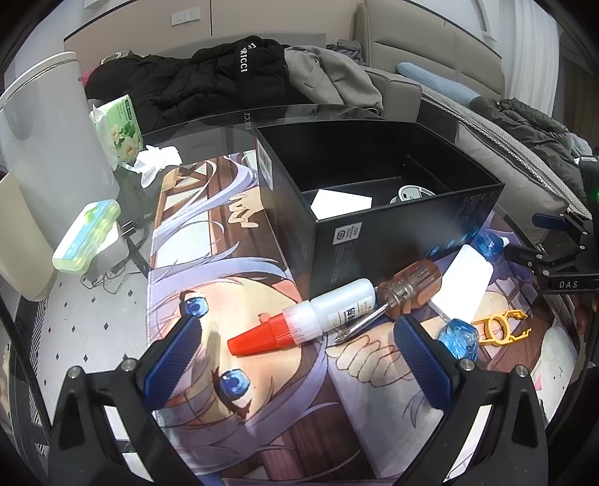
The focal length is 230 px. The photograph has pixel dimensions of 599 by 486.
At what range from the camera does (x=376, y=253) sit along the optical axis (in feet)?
0.39

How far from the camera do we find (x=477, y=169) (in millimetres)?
148

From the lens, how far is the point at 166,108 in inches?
23.08

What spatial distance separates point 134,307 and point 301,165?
7.13 inches

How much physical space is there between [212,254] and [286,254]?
0.06 m

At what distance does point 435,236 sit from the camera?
134 millimetres

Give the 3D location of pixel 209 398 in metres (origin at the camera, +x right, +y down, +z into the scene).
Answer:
(-0.049, 0.083, 0.101)

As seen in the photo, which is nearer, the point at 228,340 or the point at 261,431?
the point at 261,431

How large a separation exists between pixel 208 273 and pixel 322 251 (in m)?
0.10

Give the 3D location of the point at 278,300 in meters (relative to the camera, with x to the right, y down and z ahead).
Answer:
(-0.013, 0.033, 0.145)

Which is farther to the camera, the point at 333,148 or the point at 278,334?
the point at 333,148

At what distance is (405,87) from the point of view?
65.6cm

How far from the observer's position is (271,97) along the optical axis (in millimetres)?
635

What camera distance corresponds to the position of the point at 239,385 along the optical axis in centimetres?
10.8

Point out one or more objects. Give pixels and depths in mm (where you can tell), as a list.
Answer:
- white card (341,204): 164 mm
- black box (393,239): 115 mm
- black jacket (225,82): 605 mm
- glue bottle (311,316): 116 mm
- flat white case (464,284): 143 mm
- yellow clip (500,325)

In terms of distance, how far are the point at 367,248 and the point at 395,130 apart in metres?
0.16

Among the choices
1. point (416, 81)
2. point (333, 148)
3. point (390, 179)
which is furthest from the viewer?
point (416, 81)

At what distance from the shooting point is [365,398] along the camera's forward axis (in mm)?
103
